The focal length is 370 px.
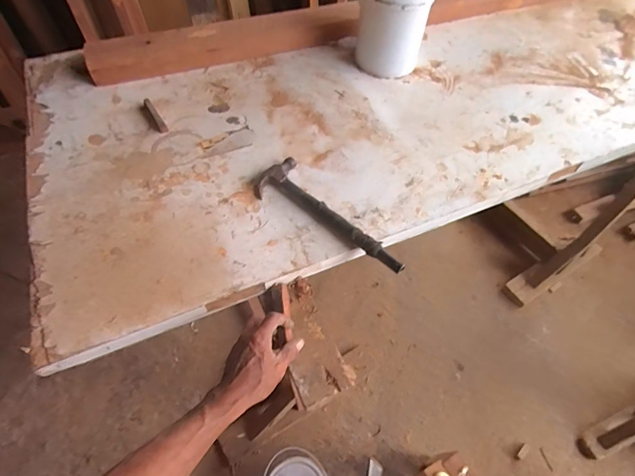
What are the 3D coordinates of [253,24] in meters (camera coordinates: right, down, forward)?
(-0.173, -0.582, 1.014)

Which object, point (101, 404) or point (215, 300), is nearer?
point (215, 300)

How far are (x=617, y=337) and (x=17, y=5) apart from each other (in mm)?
2902

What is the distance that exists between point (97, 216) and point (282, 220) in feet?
1.101

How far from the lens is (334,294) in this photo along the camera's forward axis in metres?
1.521

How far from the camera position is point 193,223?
689 millimetres

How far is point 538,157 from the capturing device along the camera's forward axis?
823 millimetres

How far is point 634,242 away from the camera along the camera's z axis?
173.3cm

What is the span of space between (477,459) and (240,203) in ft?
3.853

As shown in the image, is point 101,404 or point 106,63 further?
point 101,404

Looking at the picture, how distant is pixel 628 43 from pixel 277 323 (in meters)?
1.417

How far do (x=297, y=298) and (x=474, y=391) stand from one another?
104.4cm

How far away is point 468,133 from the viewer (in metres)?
0.863

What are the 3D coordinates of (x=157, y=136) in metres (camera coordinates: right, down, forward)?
(-0.351, -0.224, 0.826)

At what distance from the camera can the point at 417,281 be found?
1.610 metres

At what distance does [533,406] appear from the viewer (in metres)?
1.319

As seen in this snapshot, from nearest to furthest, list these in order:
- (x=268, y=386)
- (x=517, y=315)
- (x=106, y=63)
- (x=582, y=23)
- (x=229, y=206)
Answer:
(x=268, y=386)
(x=229, y=206)
(x=106, y=63)
(x=582, y=23)
(x=517, y=315)

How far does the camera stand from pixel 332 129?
2.807ft

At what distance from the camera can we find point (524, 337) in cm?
146.9

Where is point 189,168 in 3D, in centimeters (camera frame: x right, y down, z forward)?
(-26.2, -14.3, 76.8)

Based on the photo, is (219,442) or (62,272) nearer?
(62,272)

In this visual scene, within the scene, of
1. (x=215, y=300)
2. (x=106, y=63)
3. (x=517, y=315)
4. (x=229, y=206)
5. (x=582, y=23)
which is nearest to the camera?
(x=215, y=300)

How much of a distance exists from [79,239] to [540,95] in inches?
44.52
